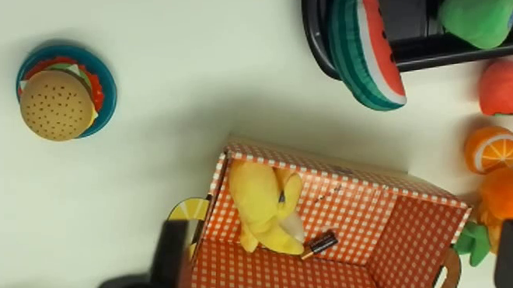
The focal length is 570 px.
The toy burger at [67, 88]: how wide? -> about 95mm
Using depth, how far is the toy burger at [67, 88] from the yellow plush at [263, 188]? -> about 216mm
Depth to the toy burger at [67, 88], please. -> about 524mm
